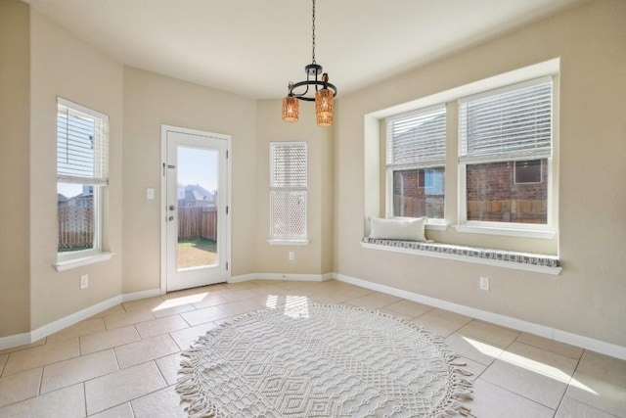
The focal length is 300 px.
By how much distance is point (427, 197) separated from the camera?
12.9 feet

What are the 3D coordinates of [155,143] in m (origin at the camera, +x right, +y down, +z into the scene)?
(-1.97, -0.82, 3.77)

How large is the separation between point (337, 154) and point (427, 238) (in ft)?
5.86

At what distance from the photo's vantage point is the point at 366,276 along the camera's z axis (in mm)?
4234

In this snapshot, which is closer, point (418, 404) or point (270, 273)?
point (418, 404)

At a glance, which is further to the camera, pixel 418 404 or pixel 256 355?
pixel 256 355

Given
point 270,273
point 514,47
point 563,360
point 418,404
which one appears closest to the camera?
point 418,404

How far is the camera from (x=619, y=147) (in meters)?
2.32

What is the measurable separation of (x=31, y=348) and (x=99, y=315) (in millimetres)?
720

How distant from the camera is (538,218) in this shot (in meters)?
3.01

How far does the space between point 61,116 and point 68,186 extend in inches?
26.2

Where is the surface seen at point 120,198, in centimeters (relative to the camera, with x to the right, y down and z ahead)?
(-224, -13, 352)

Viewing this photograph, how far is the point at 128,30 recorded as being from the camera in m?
2.85

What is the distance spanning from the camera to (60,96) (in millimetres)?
2822

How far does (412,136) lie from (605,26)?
2.00 meters

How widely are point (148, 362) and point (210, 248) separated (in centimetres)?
213

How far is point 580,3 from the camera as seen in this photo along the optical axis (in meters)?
2.45

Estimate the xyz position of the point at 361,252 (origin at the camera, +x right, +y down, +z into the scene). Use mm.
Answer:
(690, 613, 4301)

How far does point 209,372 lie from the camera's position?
2090mm

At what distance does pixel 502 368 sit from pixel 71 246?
3.99 metres

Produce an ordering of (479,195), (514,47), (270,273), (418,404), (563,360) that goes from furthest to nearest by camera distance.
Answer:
(270,273), (479,195), (514,47), (563,360), (418,404)

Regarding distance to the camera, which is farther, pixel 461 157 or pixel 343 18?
pixel 461 157

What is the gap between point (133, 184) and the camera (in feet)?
11.9
